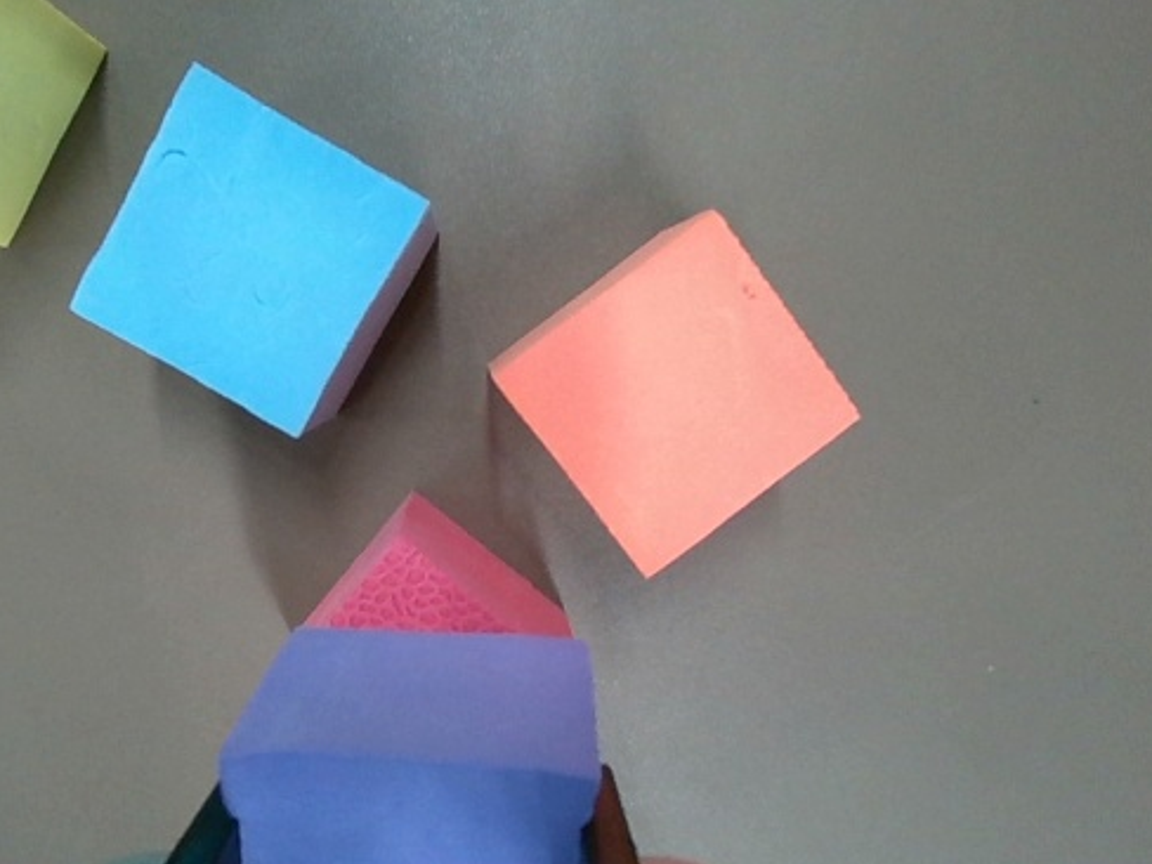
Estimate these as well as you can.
Starting from the orange block at (673, 388), which way in the image do you go to reach the pink-red block at (423, 577): up or down?
Options: down | up
-> down
In the photo, is the orange block at (673, 388) right or left of the pink-red block at (423, 577)?
Options: right | left
-> right
Starting from the blue block at (260, 253), which way in the image do you go to reach the pink-red block at (423, 577): up or down?
Options: up | down
-> down
